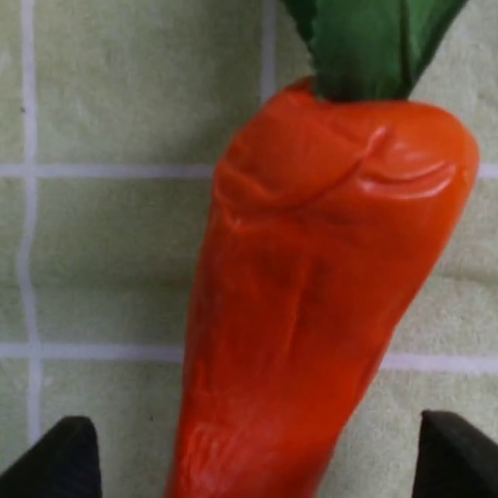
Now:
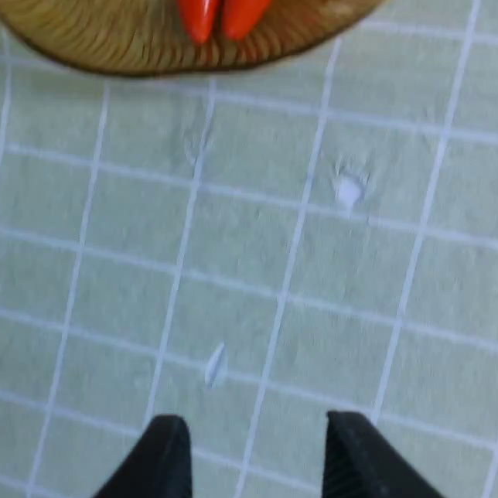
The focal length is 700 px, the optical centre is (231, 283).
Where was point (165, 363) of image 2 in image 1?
out of view
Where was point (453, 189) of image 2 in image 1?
hidden
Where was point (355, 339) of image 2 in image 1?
out of view
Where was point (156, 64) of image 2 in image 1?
out of view
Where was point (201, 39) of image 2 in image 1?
out of view
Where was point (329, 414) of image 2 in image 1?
on the gripper
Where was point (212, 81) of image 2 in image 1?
out of view
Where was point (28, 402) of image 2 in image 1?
out of view
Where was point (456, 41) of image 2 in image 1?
[24, 200]
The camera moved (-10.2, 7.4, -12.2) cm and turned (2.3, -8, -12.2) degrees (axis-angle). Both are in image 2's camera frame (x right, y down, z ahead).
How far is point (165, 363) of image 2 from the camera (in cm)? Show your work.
Match in image 1: out of view, so can't triangulate
Estimated depth: about 30.9 cm
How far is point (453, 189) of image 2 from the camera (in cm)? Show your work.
Match in image 1: hidden, so can't triangulate
Estimated depth: about 27.1 cm
